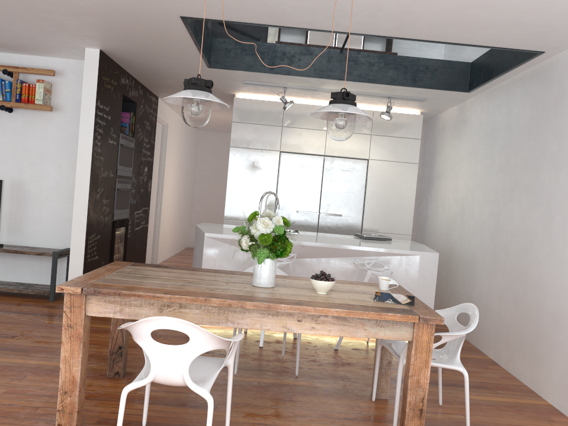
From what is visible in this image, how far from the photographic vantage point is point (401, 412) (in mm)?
2696

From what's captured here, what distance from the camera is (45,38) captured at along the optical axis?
15.9ft

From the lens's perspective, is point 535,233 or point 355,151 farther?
point 355,151

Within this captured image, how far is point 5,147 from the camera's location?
221 inches

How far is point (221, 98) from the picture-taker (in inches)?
281

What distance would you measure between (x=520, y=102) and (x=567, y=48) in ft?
2.42

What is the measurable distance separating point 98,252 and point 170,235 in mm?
3797

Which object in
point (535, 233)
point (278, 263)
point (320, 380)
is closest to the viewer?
point (320, 380)

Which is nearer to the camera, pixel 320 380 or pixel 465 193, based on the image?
pixel 320 380

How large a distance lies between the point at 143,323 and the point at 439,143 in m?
5.31

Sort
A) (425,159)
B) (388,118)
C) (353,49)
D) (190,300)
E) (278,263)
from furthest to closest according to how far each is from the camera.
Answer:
(425,159) > (388,118) > (353,49) > (278,263) > (190,300)

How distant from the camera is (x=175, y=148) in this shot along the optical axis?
9.01 metres

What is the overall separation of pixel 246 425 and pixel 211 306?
76cm

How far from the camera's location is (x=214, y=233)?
4.76 m

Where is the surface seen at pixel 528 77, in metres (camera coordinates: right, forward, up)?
(2.04, 4.38, 1.13)

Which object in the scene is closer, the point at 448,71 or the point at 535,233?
the point at 535,233

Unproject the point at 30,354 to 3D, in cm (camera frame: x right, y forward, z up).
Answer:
(-178, 370, -99)

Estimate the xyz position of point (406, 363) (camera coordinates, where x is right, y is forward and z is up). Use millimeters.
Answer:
(630, 2702, -777)

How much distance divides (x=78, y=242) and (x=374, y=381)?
3.22 metres

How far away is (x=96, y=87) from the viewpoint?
16.6 ft

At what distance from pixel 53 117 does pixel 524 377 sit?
201 inches

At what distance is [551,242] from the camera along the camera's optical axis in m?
3.78

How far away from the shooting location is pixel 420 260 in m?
4.75
